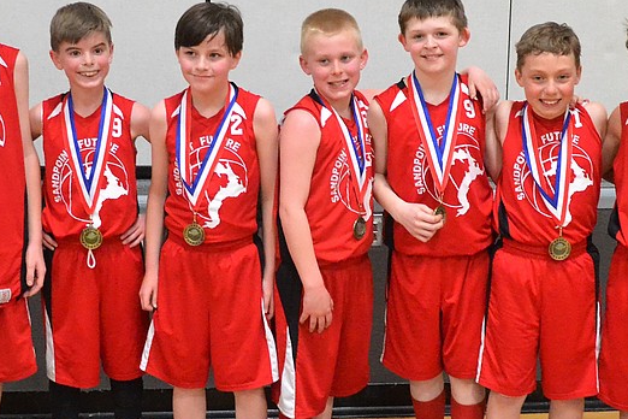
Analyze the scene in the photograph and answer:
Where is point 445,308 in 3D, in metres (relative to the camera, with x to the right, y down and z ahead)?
(0.39, 0.30, 3.16)

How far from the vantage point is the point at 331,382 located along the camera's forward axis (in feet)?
10.4

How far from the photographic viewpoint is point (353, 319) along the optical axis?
3.15 meters

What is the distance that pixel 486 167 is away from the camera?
3.17 m

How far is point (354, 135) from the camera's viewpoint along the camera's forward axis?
3.06 meters

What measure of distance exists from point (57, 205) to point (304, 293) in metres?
0.79

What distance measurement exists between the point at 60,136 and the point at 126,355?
70cm

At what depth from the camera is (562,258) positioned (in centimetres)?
302

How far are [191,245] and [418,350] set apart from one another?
758 millimetres

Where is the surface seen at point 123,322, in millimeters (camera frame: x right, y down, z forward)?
(-583, 343, 3189)

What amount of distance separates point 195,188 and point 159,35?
1118 millimetres

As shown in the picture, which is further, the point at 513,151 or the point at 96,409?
the point at 96,409

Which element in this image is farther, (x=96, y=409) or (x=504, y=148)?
(x=96, y=409)

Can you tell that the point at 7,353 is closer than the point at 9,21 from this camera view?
Yes

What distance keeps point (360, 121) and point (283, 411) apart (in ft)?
2.92

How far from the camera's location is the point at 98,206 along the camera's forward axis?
310 cm

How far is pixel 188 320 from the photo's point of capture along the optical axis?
308 centimetres

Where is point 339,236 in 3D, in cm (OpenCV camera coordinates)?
(7, 8, 306)

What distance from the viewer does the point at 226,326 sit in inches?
121

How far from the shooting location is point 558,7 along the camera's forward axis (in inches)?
161

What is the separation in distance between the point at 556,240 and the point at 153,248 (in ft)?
3.86
